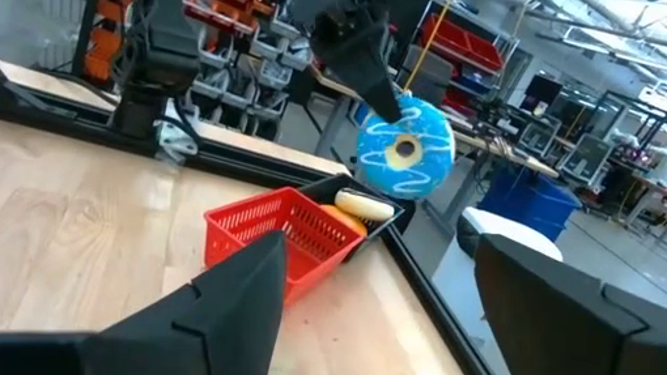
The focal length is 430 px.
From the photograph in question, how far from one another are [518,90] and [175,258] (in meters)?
5.07

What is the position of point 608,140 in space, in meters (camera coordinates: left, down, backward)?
(-3.131, -0.536, -4.707)

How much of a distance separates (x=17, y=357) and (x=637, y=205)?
5.96m

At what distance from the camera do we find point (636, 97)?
4662 millimetres

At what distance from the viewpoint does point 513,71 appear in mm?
4773

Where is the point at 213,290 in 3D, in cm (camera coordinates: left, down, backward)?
(2.0, 1.8, -7.2)

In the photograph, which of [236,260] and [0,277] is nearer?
[236,260]

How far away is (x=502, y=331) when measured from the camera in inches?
3.63

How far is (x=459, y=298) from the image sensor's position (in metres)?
1.80

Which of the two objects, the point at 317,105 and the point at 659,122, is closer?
the point at 317,105

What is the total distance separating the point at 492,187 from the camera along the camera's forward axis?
3.08m

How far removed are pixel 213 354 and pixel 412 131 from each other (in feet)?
0.99

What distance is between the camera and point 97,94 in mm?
629

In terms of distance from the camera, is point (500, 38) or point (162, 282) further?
point (500, 38)

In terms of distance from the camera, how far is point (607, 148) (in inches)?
181.09

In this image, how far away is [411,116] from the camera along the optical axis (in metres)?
0.34

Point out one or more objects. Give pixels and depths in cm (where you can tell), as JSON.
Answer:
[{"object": "basket", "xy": [290, 235]}, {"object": "donut", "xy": [404, 150], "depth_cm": 34.7}]

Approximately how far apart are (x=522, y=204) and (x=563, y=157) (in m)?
2.38
